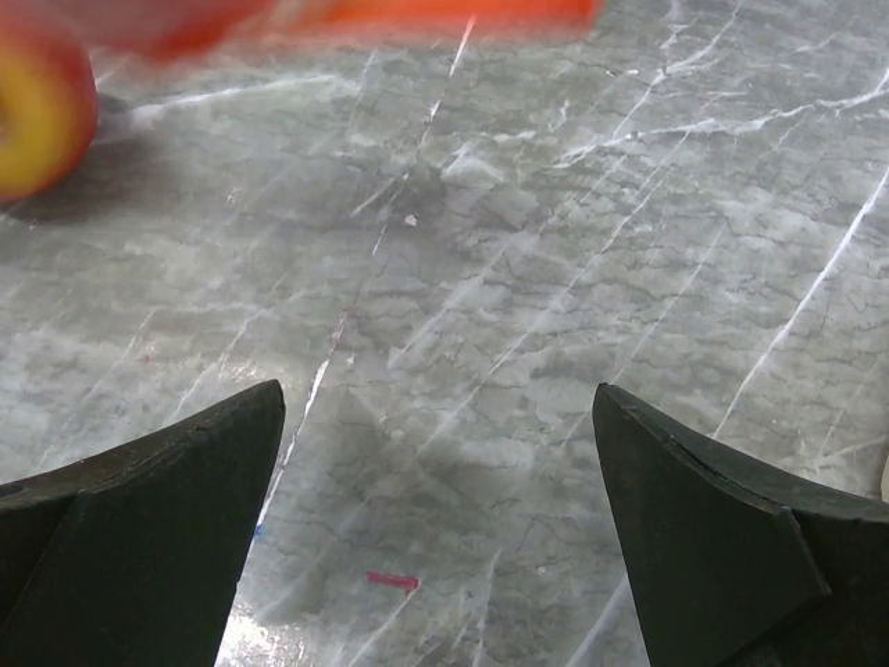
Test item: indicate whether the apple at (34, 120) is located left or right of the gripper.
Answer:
Left.
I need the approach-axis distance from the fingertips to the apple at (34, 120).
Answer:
88 millimetres.
